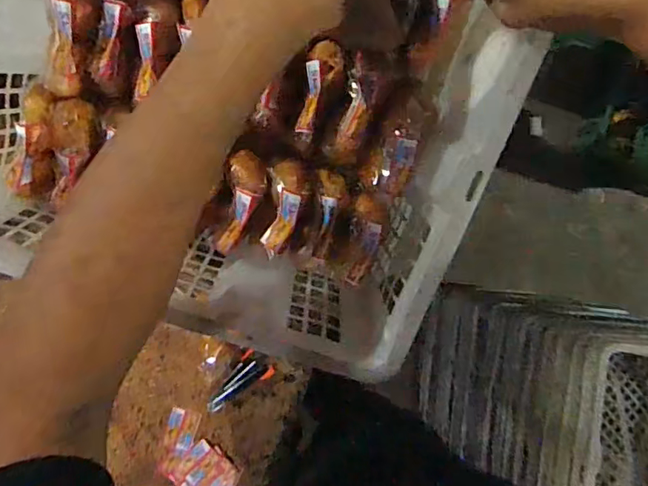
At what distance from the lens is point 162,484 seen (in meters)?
0.662

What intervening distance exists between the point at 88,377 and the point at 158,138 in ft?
0.423

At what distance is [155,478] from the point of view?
66.1 cm

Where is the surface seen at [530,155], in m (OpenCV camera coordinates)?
(0.638, -0.269, 1.639)

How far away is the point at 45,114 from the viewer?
38.4 cm

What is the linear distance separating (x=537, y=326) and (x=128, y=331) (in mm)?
774

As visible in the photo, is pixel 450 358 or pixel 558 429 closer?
pixel 558 429

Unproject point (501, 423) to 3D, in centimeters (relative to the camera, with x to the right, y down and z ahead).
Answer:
(32.3, 32.8, 96.3)

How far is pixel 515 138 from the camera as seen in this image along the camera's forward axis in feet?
5.342

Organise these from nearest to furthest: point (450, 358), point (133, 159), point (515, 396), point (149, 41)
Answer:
point (133, 159), point (149, 41), point (515, 396), point (450, 358)

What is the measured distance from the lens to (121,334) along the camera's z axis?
273 millimetres

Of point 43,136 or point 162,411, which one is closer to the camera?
point 43,136

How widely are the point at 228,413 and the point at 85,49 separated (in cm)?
46.8

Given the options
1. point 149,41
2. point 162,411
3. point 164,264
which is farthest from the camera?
point 162,411

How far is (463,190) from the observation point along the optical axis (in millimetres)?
336

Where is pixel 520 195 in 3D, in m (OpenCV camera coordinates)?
(0.603, -0.146, 1.623)

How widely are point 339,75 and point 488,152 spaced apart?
12.8cm

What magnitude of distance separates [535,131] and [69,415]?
1585 mm

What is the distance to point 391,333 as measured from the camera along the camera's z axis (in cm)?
37.7

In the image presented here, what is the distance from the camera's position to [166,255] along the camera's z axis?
0.274 meters

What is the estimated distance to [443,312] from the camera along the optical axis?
132.8 centimetres

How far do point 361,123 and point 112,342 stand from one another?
0.219 metres

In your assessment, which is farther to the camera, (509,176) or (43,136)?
(509,176)
